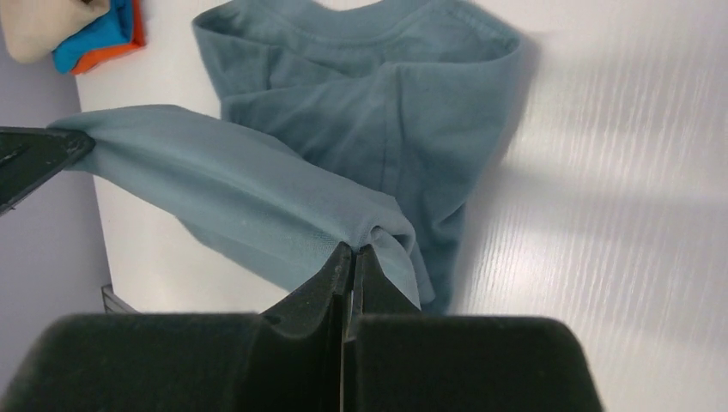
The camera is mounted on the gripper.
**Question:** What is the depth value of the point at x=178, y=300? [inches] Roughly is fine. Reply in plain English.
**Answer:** The depth of the point at x=178, y=300 is 21 inches.

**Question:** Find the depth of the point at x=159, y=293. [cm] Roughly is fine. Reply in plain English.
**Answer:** The depth of the point at x=159, y=293 is 58 centimetres.

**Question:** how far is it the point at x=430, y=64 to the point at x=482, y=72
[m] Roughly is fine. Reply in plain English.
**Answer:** Measured point to point, the point at x=430, y=64 and the point at x=482, y=72 are 0.04 metres apart.

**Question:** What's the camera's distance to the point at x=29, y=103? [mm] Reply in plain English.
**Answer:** From the lens, the point at x=29, y=103 is about 606 millimetres away.

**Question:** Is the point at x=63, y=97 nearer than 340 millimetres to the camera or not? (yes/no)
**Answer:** no

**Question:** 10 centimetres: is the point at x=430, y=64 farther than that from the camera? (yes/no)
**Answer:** yes

